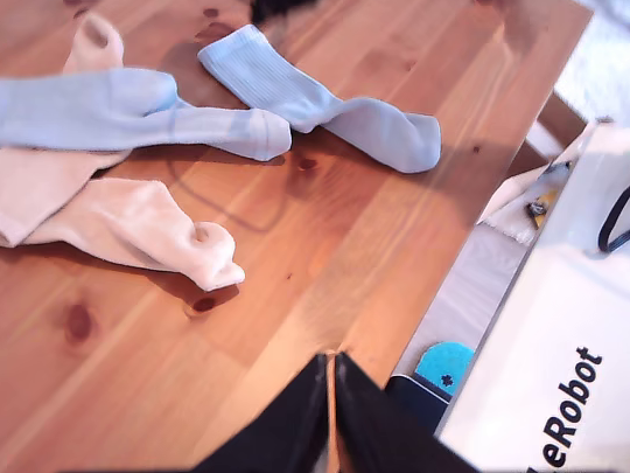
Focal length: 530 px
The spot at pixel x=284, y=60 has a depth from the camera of 512 millimetres.
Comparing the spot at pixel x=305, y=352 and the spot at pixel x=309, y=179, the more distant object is the spot at pixel x=309, y=179.
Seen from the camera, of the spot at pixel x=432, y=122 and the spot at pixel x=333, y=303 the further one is the spot at pixel x=432, y=122.
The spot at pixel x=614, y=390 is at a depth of 377 millimetres.
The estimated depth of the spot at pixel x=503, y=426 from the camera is 356 millimetres.
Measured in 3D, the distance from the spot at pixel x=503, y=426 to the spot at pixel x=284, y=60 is 371 millimetres.
